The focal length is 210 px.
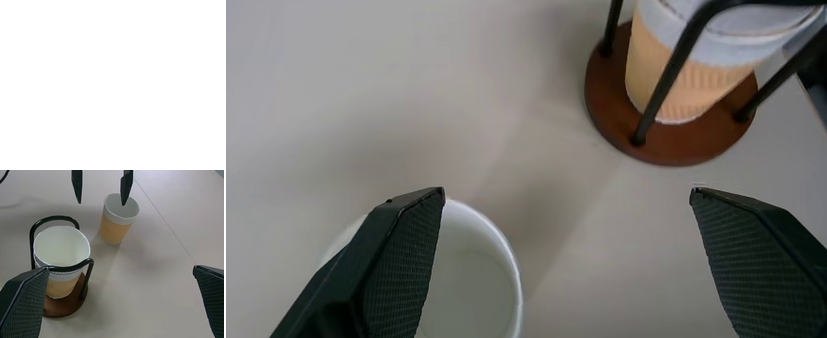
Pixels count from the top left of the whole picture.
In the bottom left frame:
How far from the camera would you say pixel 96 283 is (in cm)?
37.1

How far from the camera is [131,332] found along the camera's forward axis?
338mm

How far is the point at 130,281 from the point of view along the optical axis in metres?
0.395

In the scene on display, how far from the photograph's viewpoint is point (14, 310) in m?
0.065

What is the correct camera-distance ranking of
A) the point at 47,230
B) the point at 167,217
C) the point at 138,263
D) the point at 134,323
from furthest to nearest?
the point at 167,217 > the point at 138,263 > the point at 134,323 > the point at 47,230

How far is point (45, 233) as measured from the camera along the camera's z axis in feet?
0.867

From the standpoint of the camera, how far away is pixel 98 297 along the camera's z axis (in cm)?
35.7

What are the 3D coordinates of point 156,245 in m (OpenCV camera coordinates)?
(0.097, -0.018, 0.470)

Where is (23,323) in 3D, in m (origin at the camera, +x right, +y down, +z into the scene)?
(-0.031, 0.024, 0.070)

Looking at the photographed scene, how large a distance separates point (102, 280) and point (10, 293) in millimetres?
311

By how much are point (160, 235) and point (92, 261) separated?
0.265m

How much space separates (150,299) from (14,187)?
37.8 cm

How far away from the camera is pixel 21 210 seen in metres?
0.423

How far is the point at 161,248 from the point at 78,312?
0.781 ft

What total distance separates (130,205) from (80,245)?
7.14 inches

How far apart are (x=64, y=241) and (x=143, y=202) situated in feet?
1.107

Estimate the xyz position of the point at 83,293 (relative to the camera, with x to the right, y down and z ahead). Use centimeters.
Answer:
(-4.5, 6.3, 33.1)

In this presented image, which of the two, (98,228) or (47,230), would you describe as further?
(98,228)

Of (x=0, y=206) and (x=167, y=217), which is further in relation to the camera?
(x=167, y=217)

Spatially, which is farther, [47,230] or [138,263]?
[138,263]

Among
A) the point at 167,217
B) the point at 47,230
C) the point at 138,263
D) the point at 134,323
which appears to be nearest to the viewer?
the point at 47,230

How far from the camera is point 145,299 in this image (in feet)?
1.253

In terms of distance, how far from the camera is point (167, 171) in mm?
698
